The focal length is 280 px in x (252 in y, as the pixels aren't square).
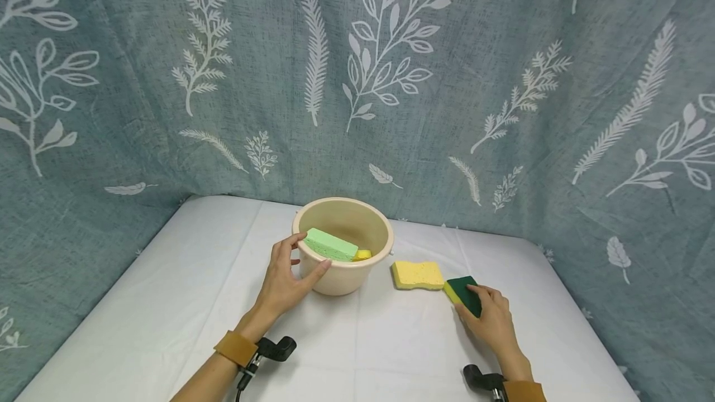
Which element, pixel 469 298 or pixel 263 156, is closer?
pixel 469 298

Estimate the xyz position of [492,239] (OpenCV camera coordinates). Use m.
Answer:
(0.428, 0.130, 0.825)

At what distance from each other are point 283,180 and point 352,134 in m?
0.24

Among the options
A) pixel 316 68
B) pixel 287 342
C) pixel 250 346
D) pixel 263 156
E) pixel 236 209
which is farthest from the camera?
pixel 236 209

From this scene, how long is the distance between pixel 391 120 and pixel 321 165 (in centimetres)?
21.6

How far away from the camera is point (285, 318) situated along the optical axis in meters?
0.52

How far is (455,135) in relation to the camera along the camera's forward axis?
59.9 cm

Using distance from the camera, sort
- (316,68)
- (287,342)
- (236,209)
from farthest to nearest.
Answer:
(236,209)
(316,68)
(287,342)

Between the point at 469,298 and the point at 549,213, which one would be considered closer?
the point at 469,298

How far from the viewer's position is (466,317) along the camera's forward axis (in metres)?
0.55

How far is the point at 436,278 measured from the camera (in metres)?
0.62

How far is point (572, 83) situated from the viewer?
0.48 metres

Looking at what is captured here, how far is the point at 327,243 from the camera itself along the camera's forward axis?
530 mm

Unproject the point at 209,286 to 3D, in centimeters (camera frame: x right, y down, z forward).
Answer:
(-28.3, 19.5, 55.9)

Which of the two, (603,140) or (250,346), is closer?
(250,346)

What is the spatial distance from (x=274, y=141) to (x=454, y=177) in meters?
0.45

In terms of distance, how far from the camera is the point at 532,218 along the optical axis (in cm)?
76.9

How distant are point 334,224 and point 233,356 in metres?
0.33

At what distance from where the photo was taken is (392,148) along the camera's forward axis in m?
0.60

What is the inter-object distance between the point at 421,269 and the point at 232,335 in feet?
1.37

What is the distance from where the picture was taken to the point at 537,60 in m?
0.50

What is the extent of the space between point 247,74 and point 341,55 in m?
0.19

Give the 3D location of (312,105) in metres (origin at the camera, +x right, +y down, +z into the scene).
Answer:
(-0.076, -0.218, 0.573)
